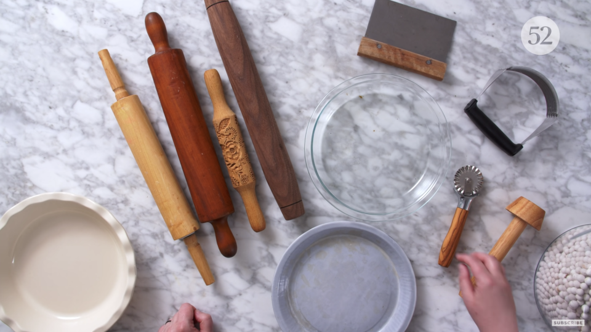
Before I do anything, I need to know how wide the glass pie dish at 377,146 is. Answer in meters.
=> around 0.247 m
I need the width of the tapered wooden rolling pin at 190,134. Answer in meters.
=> around 0.057 m
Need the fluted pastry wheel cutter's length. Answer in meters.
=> around 0.173 m
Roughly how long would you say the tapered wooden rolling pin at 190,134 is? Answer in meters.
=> around 0.396 m
